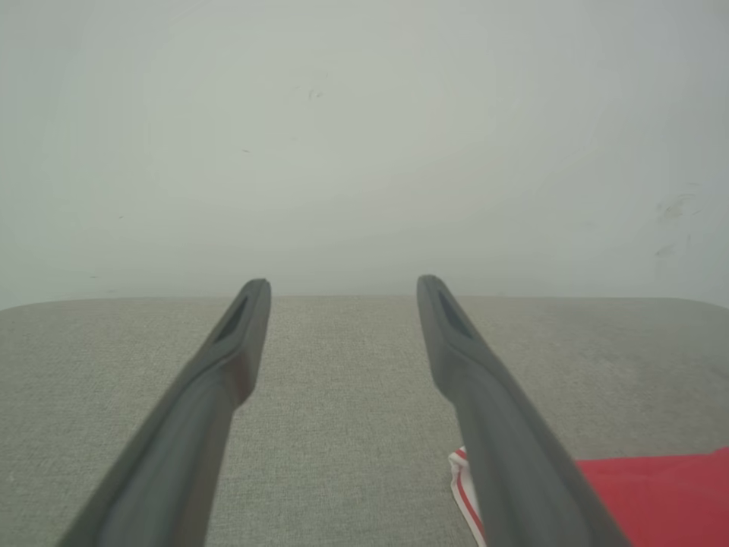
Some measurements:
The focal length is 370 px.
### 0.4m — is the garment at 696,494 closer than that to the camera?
yes

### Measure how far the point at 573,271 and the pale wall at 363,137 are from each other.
0.517m

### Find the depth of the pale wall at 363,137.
0.601m

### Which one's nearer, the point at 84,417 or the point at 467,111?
the point at 84,417

